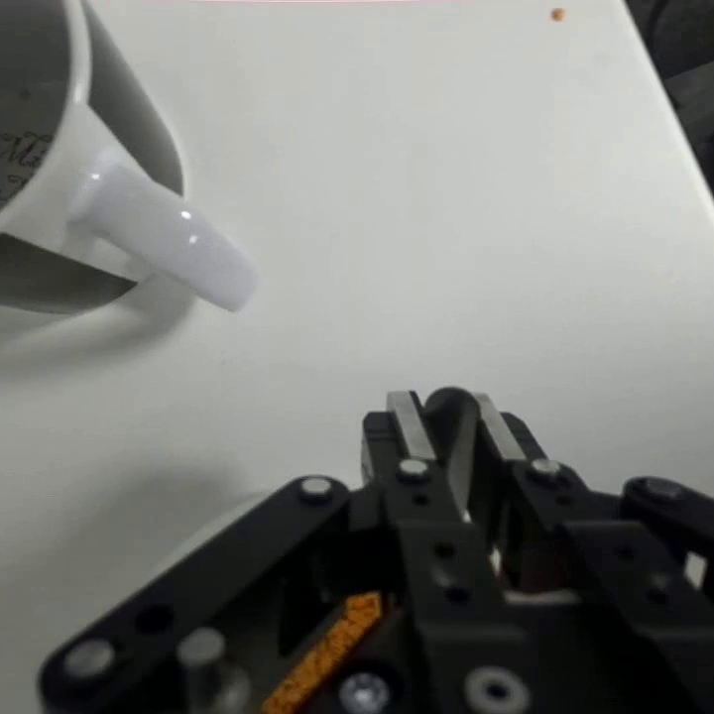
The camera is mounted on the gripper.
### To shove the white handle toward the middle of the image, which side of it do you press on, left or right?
left

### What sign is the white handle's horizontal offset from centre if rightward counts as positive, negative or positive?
negative

